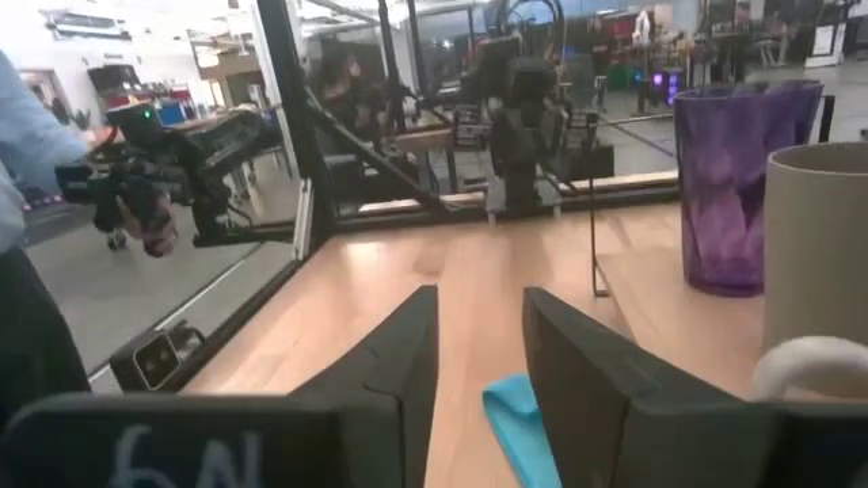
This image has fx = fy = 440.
The straight-line distance between the gripper tips and the purple tumbler is 291 mm.
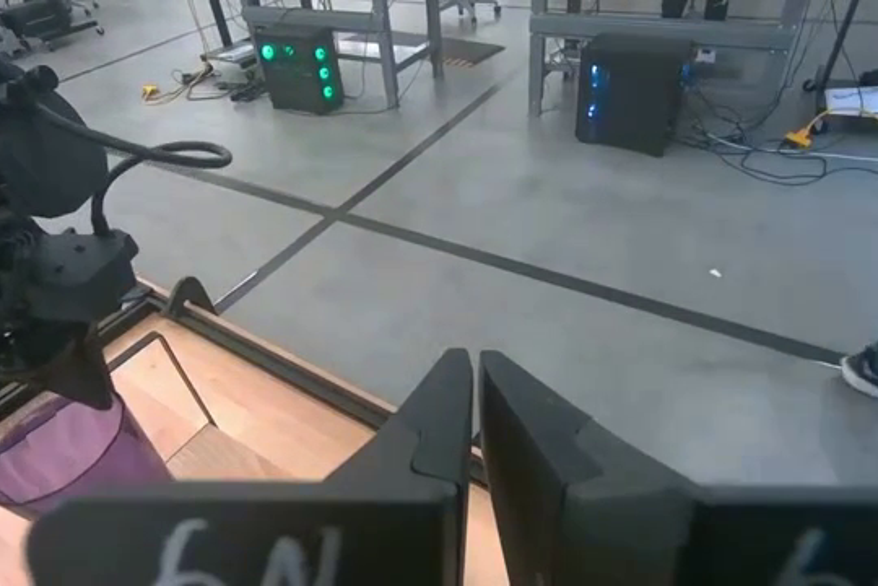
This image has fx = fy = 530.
The straight-line distance between the gripper tips and the purple tumbler is 390 mm.
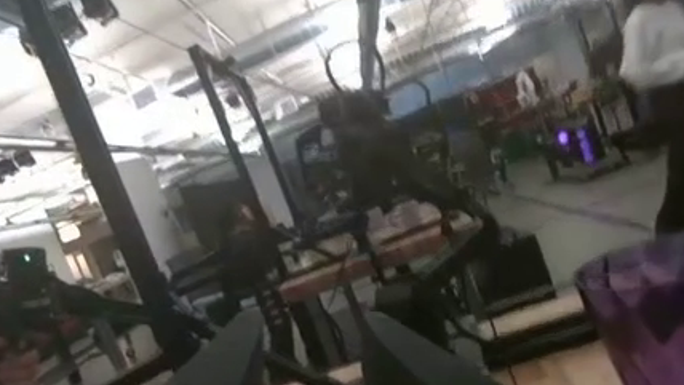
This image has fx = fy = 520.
The straight-line distance between the gripper tips and the purple tumbler is 277 mm.
